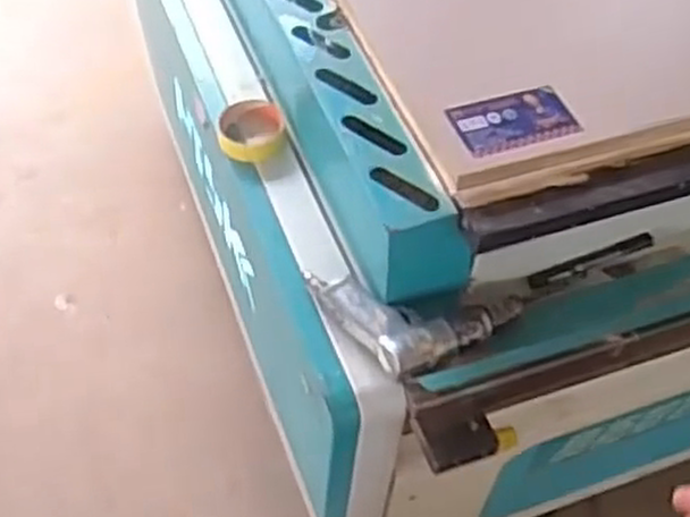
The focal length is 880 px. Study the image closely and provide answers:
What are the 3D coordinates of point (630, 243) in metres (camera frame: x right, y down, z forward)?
(0.316, -0.017, 0.980)

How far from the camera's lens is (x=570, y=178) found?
0.86m

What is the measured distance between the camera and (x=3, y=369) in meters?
1.70

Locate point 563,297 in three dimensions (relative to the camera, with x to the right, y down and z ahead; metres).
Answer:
(0.234, 0.042, 0.944)

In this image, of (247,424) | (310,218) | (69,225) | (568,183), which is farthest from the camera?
(69,225)

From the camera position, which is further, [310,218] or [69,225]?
[69,225]

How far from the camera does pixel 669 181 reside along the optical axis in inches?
34.60

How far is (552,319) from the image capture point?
93.4 cm

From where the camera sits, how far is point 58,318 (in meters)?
1.77

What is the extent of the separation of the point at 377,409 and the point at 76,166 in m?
1.37

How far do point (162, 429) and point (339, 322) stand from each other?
924mm

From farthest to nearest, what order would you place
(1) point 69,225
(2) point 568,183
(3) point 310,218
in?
1. (1) point 69,225
2. (3) point 310,218
3. (2) point 568,183

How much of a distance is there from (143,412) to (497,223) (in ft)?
3.57

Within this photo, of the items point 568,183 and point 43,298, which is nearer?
point 568,183

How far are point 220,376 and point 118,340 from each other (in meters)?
0.23

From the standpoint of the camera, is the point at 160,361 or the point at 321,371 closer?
the point at 321,371

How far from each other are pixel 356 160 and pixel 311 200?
16.7 centimetres

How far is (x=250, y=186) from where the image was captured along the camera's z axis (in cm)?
103.8

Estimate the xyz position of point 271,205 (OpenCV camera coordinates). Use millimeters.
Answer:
(-84, -61, 1011)

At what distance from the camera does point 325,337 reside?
90.0 centimetres

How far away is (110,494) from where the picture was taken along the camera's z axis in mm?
1611

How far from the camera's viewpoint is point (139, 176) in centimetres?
200.6

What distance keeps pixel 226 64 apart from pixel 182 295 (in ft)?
2.58
